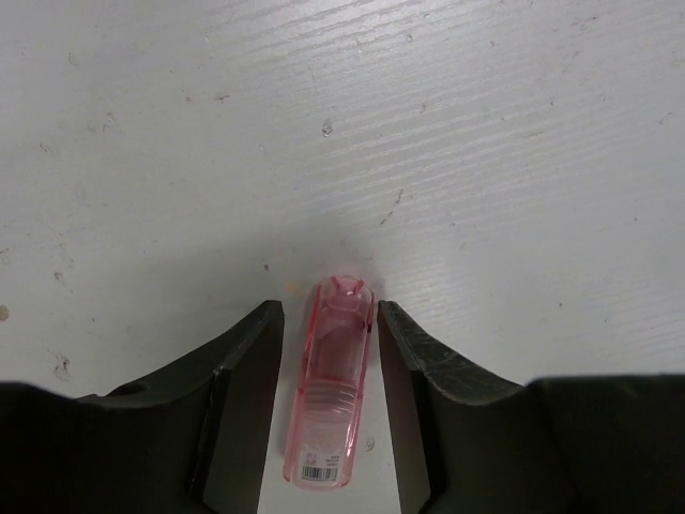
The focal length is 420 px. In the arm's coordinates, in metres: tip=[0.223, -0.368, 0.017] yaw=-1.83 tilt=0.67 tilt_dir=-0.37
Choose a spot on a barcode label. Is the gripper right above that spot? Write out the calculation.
Barcode label: pixel (313, 473)
Where the gripper would land: (329, 308)
Error right in the picture ≈ -0.007 m
Error up in the picture ≈ -0.059 m
Picture right, in the arm's axes = (cos(yaw), sin(yaw)) = (cos(-1.83), sin(-1.83)) = (-0.256, -0.967)
Picture up, in the arm's axes = (-sin(yaw), cos(yaw)) = (0.967, -0.256)
Move = error right · picture right + error up · picture up = -0.007 · (-0.256, -0.967) + (-0.059) · (0.967, -0.256) = (-0.055, 0.022) m
New position = tip + move = (0.223, -0.368) + (-0.055, 0.022) = (0.168, -0.346) m
Length of the move = √((-0.055)² + 0.022²) = 0.059 m
Lined up (within 0.02 m)? 0.059 ≥ 0.02, so no
